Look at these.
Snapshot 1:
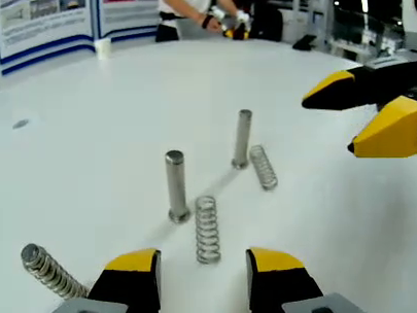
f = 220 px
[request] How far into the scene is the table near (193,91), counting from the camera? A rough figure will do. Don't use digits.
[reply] forty centimetres
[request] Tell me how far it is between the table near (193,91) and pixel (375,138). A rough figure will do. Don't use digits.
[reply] thirty-five centimetres
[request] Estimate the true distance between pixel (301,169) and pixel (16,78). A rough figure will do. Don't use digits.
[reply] two hundred sixteen centimetres
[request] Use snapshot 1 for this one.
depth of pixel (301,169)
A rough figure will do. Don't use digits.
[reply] twenty-one centimetres
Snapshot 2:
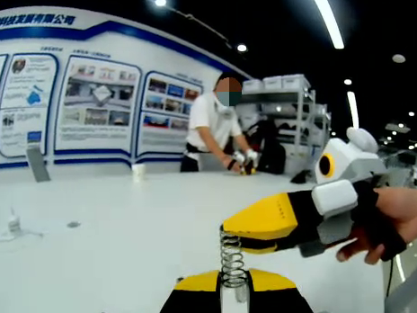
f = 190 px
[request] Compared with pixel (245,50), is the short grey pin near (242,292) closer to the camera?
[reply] yes
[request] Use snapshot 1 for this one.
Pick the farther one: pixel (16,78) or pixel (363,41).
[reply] pixel (363,41)
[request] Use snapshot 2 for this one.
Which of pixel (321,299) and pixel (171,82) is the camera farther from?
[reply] pixel (171,82)
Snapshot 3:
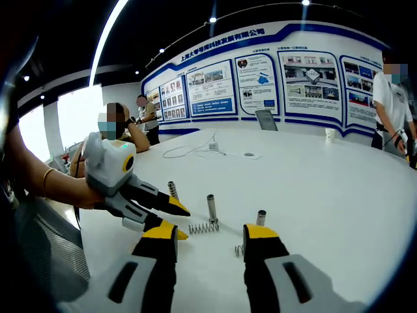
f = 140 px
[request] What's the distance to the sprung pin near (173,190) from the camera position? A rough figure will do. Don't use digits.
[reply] twenty-seven centimetres
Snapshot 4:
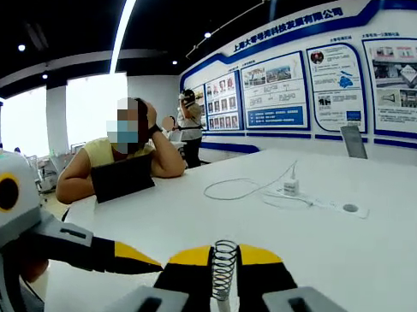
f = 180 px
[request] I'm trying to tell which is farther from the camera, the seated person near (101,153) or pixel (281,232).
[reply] the seated person near (101,153)
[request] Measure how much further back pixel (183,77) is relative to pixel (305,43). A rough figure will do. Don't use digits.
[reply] two hundred eighty-three centimetres
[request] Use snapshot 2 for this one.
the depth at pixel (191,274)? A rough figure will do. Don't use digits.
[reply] twenty-six centimetres
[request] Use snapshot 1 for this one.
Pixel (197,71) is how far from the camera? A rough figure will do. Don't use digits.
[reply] fifty-three centimetres
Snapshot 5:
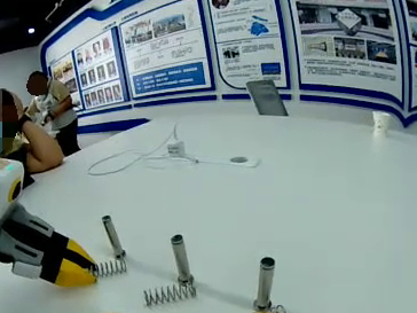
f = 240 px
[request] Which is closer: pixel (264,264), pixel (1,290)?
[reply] pixel (264,264)
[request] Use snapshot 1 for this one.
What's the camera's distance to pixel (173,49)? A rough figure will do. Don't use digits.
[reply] eighty-eight centimetres
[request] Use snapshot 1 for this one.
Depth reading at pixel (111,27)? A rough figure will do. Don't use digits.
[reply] one hundred seventy-eight centimetres
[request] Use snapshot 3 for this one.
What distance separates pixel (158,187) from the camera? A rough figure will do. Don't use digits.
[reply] thirty-seven centimetres
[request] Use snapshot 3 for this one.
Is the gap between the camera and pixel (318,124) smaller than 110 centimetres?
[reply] no
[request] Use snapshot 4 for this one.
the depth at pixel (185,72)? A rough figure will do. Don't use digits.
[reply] four hundred forty-four centimetres
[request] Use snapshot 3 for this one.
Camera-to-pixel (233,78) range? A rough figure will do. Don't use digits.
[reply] two hundred eight centimetres
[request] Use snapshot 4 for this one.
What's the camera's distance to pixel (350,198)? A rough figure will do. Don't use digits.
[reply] thirty-four centimetres
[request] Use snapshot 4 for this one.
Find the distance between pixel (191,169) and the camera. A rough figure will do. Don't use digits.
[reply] eighty-four centimetres
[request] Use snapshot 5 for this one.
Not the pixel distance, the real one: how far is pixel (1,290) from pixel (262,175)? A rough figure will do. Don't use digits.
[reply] forty-nine centimetres
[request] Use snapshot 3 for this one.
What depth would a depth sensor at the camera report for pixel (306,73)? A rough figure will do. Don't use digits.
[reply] one hundred thirty centimetres
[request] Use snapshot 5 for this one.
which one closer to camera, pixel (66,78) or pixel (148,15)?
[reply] pixel (148,15)
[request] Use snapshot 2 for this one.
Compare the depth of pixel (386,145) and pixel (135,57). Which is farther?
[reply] pixel (386,145)
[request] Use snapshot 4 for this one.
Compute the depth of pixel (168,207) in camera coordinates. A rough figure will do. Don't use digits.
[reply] forty-six centimetres
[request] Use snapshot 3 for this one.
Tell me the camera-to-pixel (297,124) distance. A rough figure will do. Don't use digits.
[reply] one hundred seventy-three centimetres
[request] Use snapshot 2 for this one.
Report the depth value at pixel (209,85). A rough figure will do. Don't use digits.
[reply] two hundred ninety-five centimetres
